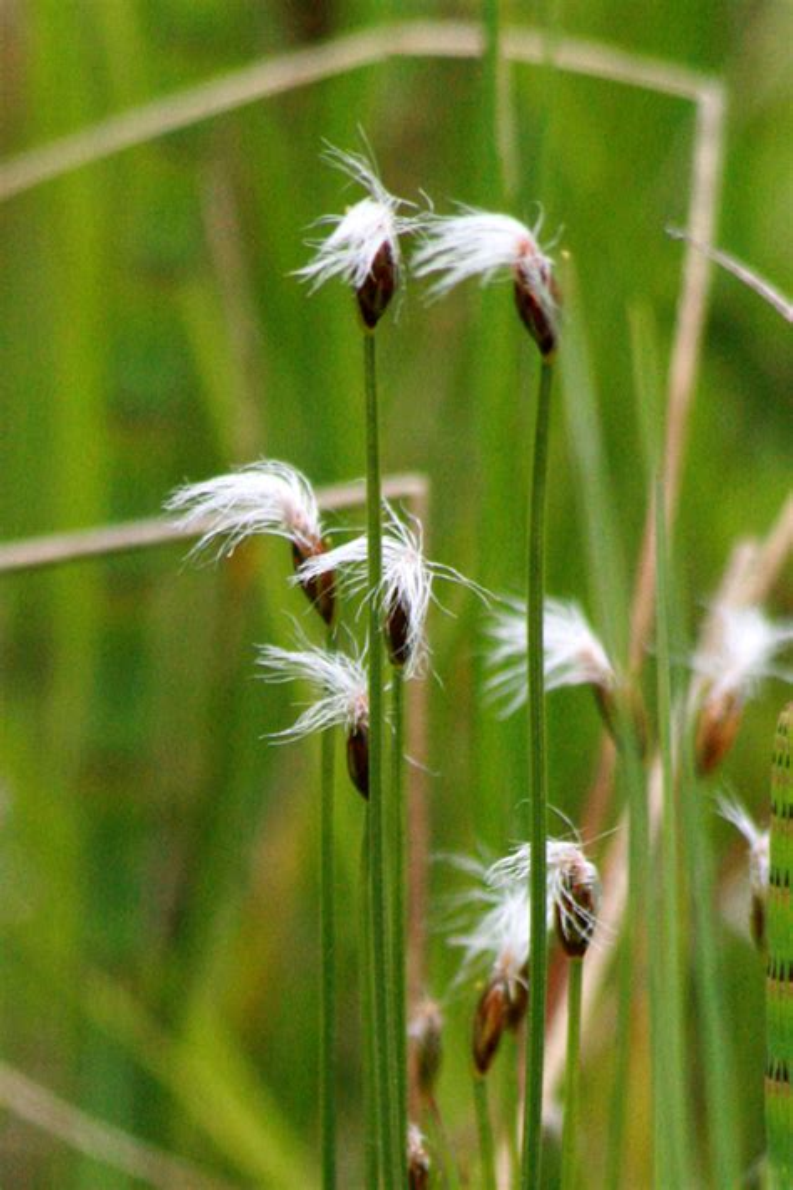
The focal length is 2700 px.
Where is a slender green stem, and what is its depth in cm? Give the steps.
Location: (399, 891)
Endpoints: (395, 666), (402, 1135)
Size in pixels = √((402 − 395)² + (1135 − 666)²) = 469 px
True size ≈ 3.3 cm
Distance = focal length × true size ÷ size in pixels = 2700 × 3.3 ÷ 469 = 19.0 cm
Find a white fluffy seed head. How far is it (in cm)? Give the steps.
Location: (250, 507)
Endpoints: (168, 509), (317, 504)
Size in pixels = √((317 − 168)² + (509 − 504)²) = 149 px
True size ≈ 1.1 cm
Distance = focal length × true size ÷ size in pixels = 2700 × 1.1 ÷ 149 = 19.9 cm
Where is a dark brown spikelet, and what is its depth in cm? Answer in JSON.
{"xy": [539, 308], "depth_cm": 17.9}
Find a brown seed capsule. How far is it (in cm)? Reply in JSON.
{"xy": [425, 1046], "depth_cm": 21.1}
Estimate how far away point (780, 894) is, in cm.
18.4
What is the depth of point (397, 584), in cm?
18.3
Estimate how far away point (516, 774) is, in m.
0.252
